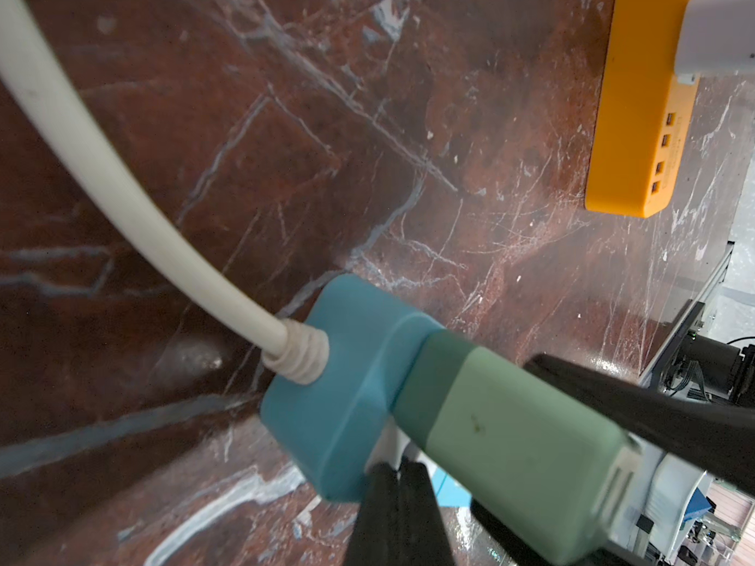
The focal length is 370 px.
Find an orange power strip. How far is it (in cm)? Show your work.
Location: (647, 104)
Endpoints: (604, 72), (697, 87)
Size in pixels = sqrt((697 - 604)**2 + (87 - 72)**2) = 94 px
Actual size ~ 4.9 cm
Depth = focal length * actual size / size in pixels = 370 * 4.9 / 94 = 19.3 cm
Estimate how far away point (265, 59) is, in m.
0.081
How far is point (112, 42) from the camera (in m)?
0.064
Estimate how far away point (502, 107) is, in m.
0.140
